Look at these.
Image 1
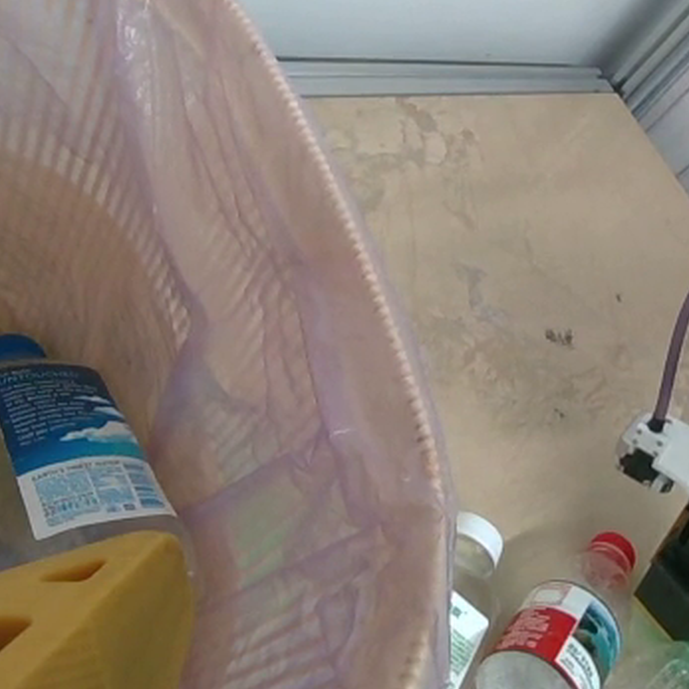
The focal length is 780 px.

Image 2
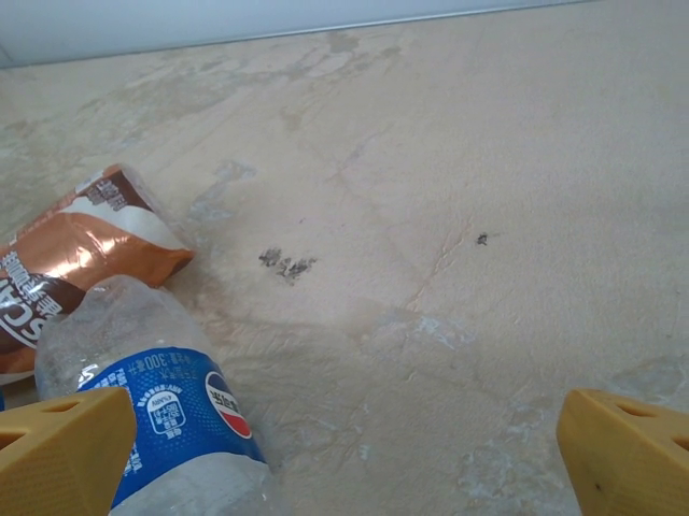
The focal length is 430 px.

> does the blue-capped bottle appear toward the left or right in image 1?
left
